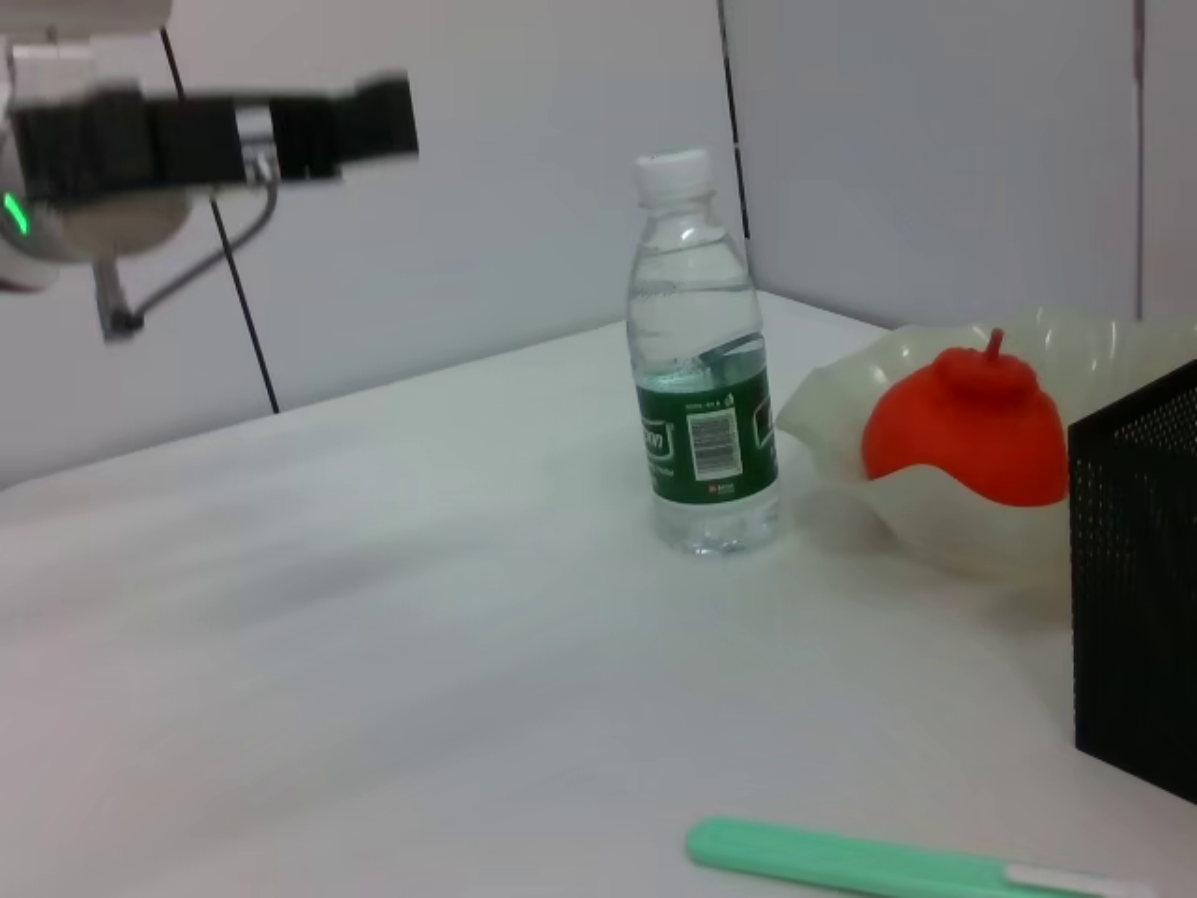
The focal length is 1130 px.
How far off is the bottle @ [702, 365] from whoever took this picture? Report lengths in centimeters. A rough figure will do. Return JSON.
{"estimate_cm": 48}
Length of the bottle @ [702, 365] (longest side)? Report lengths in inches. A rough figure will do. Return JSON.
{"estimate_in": 7}
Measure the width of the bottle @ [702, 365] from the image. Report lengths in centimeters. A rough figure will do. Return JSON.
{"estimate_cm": 6}
